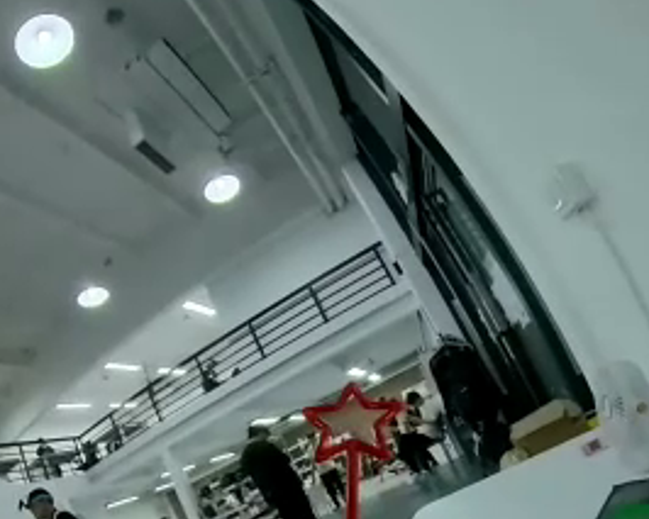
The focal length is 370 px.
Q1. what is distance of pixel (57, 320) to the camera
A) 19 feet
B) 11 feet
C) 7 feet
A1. A

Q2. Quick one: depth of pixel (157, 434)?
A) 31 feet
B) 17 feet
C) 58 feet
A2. B

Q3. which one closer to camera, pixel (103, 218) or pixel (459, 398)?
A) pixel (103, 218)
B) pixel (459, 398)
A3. B

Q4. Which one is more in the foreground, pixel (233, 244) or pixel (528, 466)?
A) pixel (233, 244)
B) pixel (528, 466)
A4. B

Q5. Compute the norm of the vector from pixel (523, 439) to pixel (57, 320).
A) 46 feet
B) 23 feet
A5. B

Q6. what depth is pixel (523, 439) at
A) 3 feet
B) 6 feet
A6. A

